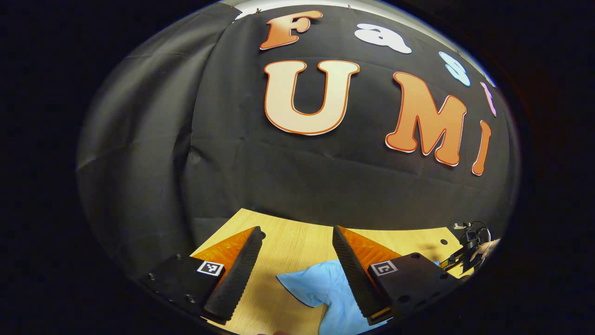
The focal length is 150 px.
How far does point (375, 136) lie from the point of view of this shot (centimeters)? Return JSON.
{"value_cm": 41.5}
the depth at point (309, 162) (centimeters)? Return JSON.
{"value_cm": 49.7}
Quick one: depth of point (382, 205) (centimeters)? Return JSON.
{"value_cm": 48.3}
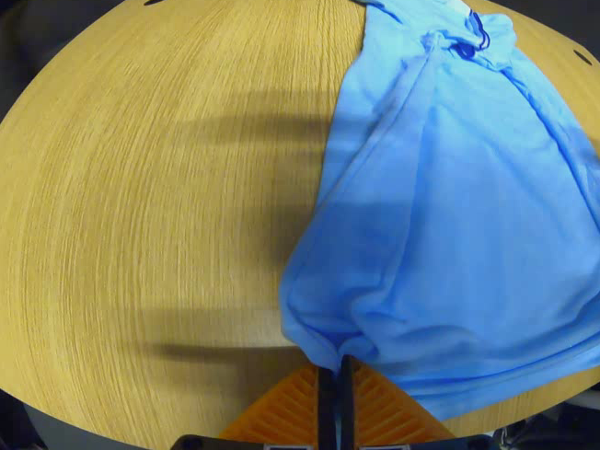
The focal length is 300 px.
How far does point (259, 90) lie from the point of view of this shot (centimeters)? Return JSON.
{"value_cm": 20.7}
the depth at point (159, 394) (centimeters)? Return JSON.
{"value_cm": 13.8}
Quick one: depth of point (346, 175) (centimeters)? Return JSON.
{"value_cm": 17.2}
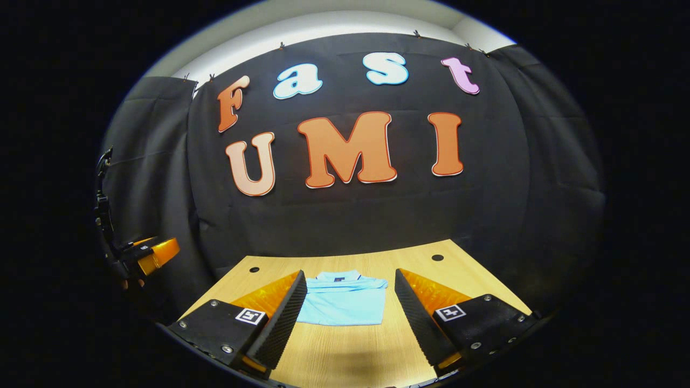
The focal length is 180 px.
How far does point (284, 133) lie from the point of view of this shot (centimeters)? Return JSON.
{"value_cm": 59.7}
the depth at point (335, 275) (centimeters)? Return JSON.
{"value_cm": 60.5}
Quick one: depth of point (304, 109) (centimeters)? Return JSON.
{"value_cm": 57.2}
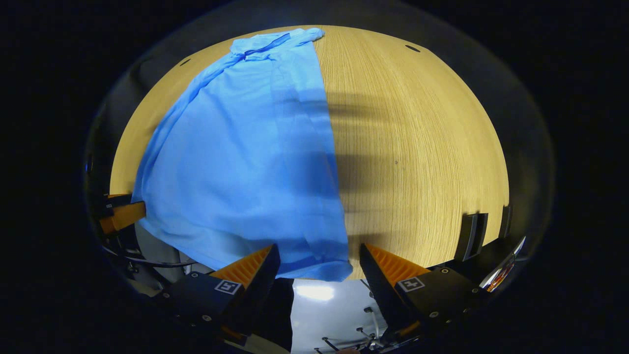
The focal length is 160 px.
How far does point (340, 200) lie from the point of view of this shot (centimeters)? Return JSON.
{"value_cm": 13.7}
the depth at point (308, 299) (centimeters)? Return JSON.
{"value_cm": 73.6}
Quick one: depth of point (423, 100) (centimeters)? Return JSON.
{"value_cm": 16.9}
